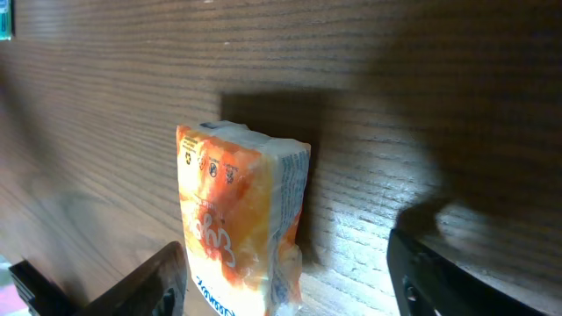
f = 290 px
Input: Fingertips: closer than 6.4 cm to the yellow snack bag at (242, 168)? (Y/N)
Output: Y.
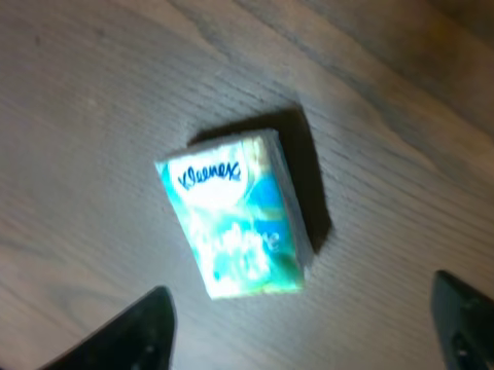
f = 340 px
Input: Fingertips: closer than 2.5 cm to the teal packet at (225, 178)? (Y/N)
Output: N.
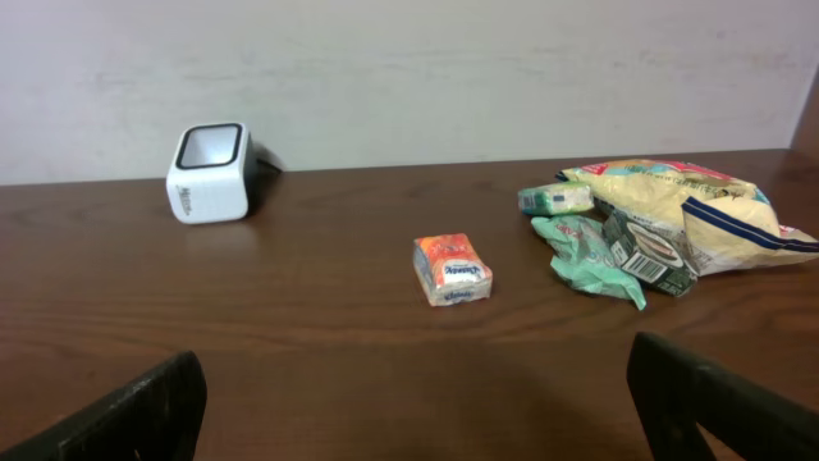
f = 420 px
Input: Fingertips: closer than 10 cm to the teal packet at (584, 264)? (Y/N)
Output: N.
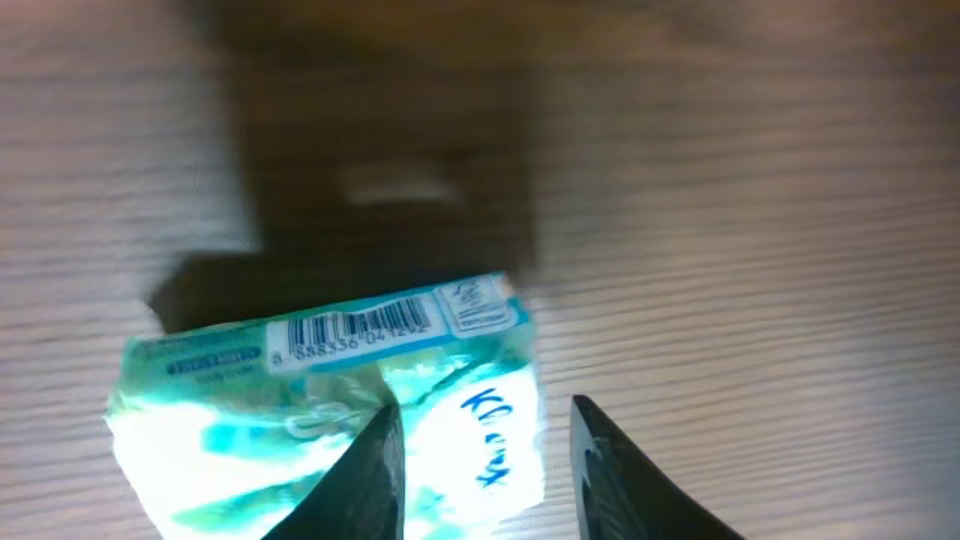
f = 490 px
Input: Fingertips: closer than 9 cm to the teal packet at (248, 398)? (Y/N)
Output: Y.
